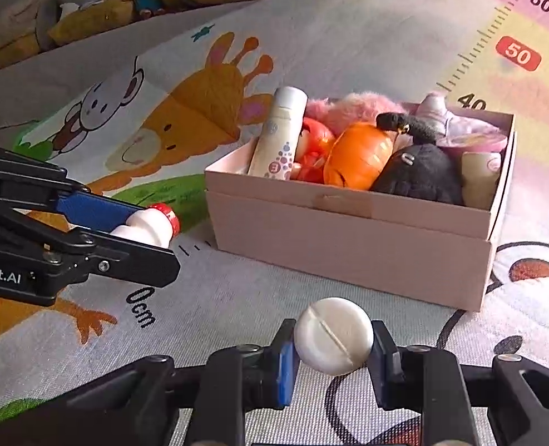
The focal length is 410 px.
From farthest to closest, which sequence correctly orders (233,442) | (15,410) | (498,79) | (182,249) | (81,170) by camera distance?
(81,170) → (498,79) → (182,249) → (15,410) → (233,442)

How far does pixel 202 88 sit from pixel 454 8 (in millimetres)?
374

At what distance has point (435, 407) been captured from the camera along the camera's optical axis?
6.7 centimetres

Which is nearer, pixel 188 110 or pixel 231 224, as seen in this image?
pixel 231 224

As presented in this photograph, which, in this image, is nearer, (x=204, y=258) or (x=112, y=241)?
(x=112, y=241)

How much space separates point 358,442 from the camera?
0.166 m

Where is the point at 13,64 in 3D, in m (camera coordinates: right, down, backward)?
(-1.210, -0.710, -1.512)

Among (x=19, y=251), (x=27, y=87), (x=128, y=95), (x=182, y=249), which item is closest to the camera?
(x=19, y=251)

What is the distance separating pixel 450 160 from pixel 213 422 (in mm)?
248

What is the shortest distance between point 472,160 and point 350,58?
29.2 centimetres

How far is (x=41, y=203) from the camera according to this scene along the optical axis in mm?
213

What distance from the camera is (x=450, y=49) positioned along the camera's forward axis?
1.429 feet

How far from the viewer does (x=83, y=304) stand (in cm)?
28.9

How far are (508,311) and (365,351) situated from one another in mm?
150

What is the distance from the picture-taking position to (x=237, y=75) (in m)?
0.557

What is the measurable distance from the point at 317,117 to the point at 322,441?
10.77 inches

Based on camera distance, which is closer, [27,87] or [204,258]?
[204,258]

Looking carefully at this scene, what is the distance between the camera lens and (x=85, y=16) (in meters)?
1.314

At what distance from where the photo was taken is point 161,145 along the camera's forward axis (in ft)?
1.949

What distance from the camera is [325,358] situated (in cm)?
12.1

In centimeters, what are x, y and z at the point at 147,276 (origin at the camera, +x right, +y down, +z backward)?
(-5.7, 2.3, -17.9)

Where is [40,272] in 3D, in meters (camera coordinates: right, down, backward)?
(-0.087, 0.017, -0.134)

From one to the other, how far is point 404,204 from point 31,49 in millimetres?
1920
